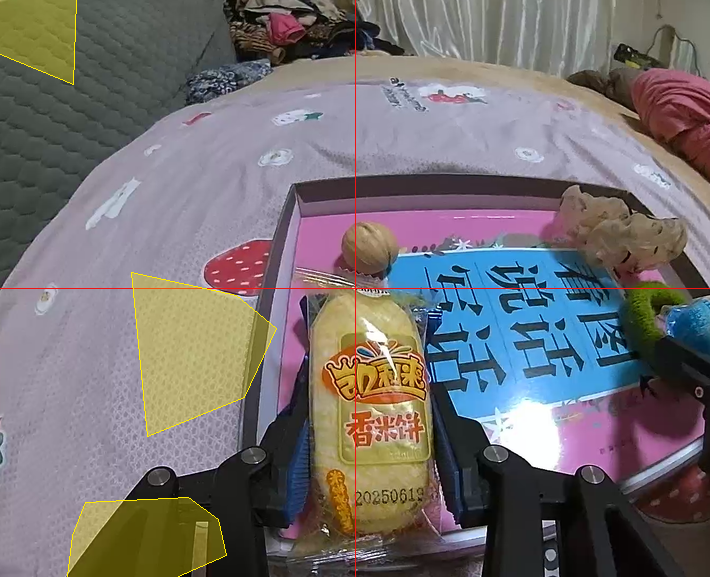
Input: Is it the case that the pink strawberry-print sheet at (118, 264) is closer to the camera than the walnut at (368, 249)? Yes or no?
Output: no
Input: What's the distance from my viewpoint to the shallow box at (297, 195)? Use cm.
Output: 23.1cm
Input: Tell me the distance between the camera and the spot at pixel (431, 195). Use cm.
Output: 23.6cm
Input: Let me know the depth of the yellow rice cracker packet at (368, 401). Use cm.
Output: 9.1cm
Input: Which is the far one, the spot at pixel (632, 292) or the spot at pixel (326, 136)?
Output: the spot at pixel (326, 136)
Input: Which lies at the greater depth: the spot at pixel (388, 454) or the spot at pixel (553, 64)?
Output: the spot at pixel (553, 64)
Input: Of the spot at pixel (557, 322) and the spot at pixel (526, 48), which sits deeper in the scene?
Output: the spot at pixel (526, 48)
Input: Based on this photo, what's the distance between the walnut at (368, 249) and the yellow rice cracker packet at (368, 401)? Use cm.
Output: 10.8cm
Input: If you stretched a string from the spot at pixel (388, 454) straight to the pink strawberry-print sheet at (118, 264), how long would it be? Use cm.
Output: 26.6cm
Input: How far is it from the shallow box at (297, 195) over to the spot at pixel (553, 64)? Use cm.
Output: 284.2cm
